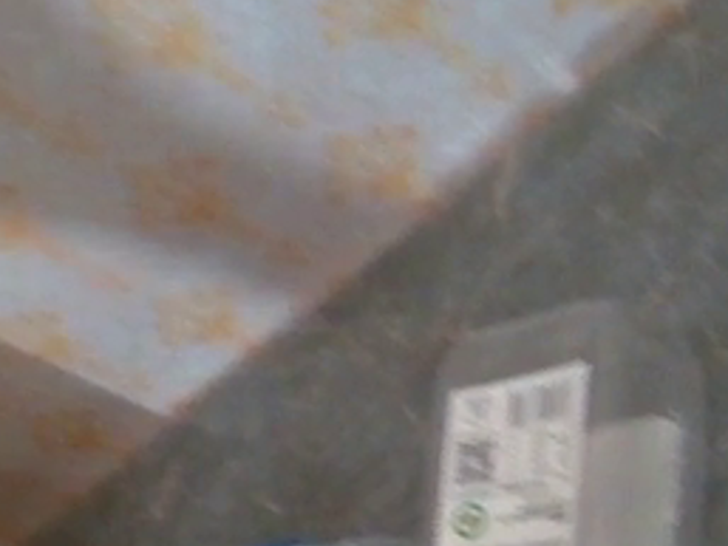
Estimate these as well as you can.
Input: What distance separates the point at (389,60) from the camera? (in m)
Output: 0.486 m
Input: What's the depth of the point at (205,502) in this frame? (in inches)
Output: 23.4 in
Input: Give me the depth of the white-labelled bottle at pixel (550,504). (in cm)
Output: 34.0 cm
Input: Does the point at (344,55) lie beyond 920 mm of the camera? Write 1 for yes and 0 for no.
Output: 0
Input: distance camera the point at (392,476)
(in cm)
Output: 48.4 cm
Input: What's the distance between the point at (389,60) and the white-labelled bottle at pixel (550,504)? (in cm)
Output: 22.3 cm
